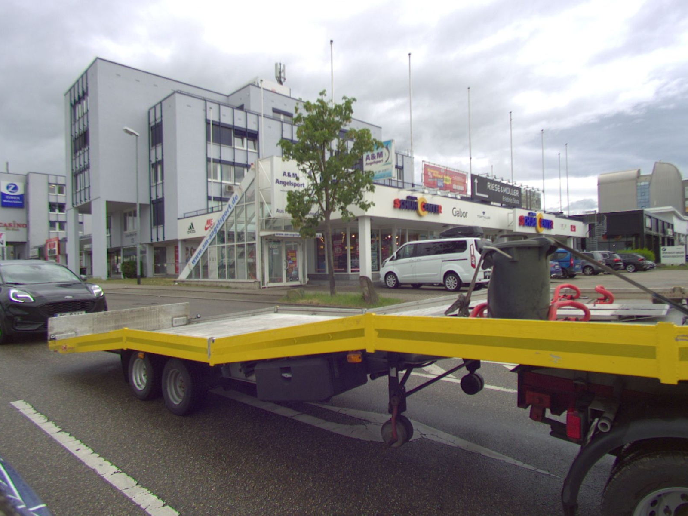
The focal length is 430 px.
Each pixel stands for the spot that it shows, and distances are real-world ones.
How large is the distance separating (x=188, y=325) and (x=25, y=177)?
272 feet

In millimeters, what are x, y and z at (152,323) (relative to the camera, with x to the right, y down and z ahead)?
(-3137, 1041, 7035)

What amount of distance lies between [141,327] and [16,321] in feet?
8.24

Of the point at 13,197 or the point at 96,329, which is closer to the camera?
the point at 96,329

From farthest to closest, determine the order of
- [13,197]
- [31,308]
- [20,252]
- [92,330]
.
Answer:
1. [20,252]
2. [13,197]
3. [31,308]
4. [92,330]

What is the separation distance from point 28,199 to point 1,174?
5424 millimetres

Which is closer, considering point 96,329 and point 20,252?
point 96,329

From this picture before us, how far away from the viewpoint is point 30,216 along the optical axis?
2739 inches

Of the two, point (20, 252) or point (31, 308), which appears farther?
point (20, 252)

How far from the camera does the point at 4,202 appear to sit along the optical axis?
69023 mm

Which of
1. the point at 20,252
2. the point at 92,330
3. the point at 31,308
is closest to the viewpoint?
the point at 92,330

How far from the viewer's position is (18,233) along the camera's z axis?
231ft

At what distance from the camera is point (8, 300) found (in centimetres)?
750

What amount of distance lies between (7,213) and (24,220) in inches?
95.9

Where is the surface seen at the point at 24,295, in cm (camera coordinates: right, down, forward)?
(-571, 65, 763)

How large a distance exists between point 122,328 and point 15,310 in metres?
2.48

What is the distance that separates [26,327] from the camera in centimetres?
751

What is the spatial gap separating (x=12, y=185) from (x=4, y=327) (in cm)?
7994

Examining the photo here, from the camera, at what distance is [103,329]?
6.43 m

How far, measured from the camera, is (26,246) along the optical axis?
71.8m

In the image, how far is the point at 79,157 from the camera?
120ft

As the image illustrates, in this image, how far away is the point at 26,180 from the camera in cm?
7153

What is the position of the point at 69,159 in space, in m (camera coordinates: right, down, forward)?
(-24.97, -8.72, 38.92)
